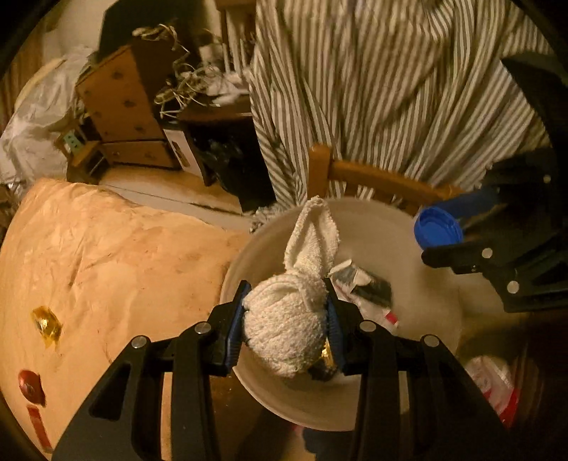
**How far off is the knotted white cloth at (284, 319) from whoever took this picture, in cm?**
8.4 centimeters

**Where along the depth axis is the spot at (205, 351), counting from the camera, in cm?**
6.7 centimeters

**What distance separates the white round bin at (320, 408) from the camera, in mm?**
173 millimeters

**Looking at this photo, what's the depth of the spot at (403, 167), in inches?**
23.1 inches

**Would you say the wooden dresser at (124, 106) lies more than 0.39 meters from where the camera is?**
yes

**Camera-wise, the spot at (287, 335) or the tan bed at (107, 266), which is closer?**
the spot at (287, 335)

